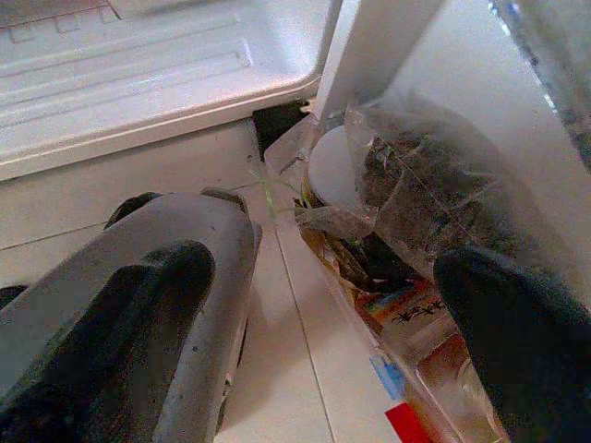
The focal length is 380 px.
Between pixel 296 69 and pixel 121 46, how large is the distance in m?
0.19

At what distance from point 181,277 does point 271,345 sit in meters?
0.45

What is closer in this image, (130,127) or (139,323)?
(139,323)

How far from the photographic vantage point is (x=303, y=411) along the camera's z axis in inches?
19.86

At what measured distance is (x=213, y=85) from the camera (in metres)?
0.42

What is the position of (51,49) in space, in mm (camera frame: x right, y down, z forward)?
(-263, -183, 396)

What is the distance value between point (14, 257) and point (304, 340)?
1.326 feet

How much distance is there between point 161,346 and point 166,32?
0.42 meters

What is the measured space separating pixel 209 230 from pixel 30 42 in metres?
0.37

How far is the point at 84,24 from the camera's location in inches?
15.70

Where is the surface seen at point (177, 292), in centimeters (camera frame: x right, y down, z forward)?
(-2.7, 1.7, 8.5)

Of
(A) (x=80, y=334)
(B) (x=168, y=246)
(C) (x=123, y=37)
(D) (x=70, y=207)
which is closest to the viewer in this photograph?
(A) (x=80, y=334)

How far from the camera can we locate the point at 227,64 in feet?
1.35

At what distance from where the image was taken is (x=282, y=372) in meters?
0.51

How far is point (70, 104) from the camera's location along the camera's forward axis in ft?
1.31

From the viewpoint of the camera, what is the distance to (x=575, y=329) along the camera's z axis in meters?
0.06

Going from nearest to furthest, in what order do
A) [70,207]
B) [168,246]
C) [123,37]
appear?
1. [168,246]
2. [123,37]
3. [70,207]

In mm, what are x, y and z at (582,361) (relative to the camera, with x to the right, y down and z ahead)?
(46, 23, 60)

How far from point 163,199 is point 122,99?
0.25 metres

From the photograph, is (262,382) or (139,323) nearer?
(139,323)

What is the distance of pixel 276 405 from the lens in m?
0.50

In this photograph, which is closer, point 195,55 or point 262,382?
point 195,55

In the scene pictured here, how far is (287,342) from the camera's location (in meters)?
0.51
